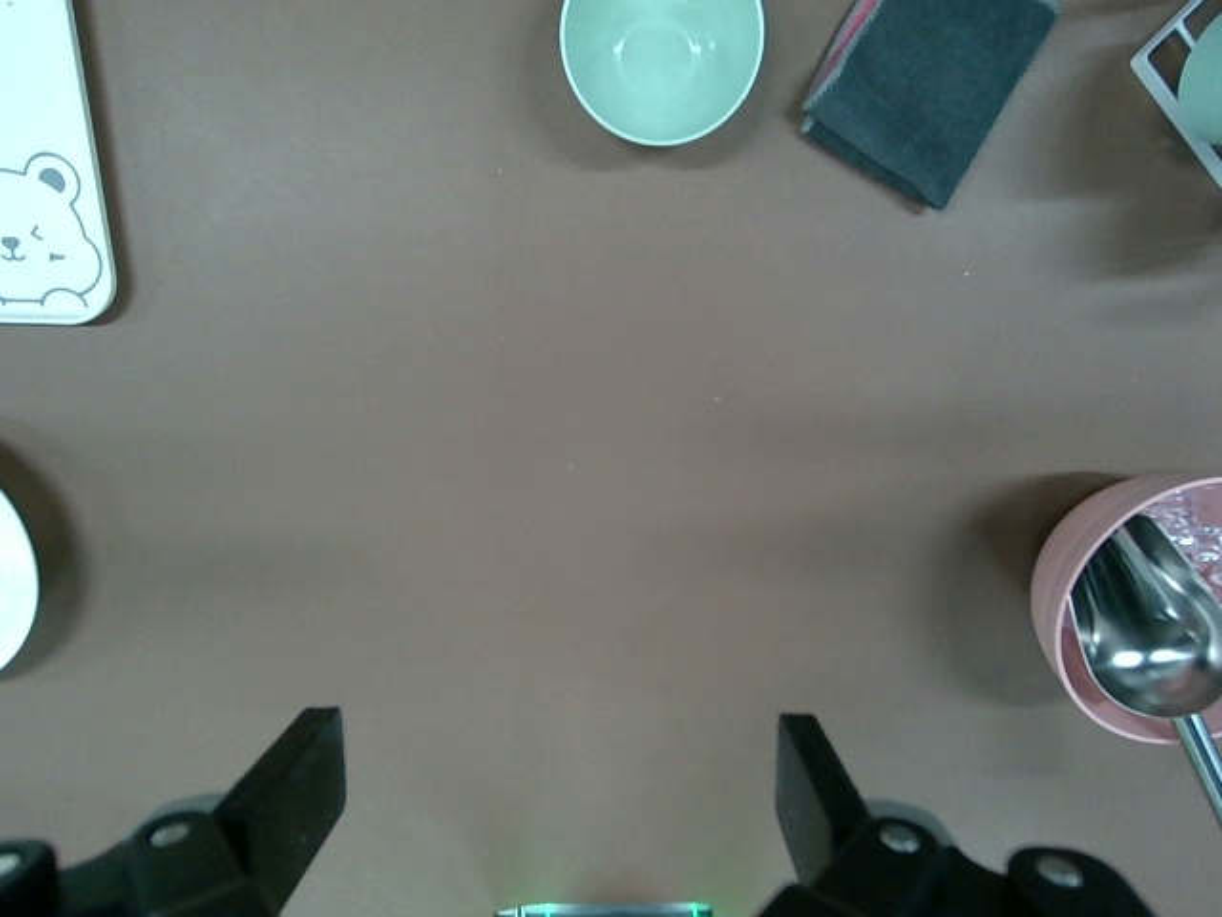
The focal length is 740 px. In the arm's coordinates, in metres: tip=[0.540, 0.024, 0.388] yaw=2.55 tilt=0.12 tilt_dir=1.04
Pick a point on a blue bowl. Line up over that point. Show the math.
Blue bowl: pixel (659, 71)
Spot straight below the gripper: (591, 416)
Error right in the image ≈ 0.049 m
Error up in the image ≈ 0.232 m
Image right, in the arm's axes = (cos(yaw), sin(yaw)) = (cos(2.55), sin(2.55)) = (-0.830, 0.558)
Image up, in the arm's axes = (-sin(yaw), cos(yaw)) = (-0.558, -0.830)
Move = error right · image right + error up · image up = 0.049 · (-0.830, 0.558) + 0.232 · (-0.558, -0.830) = (-0.170, -0.165) m
Target = tip + move = (0.540, 0.024) + (-0.170, -0.165) = (0.370, -0.141) m
Length of the move = √((-0.170)² + (-0.165)²) = 0.237 m
Already lined up (within 0.02 m)? 0.237 ≥ 0.02, so no
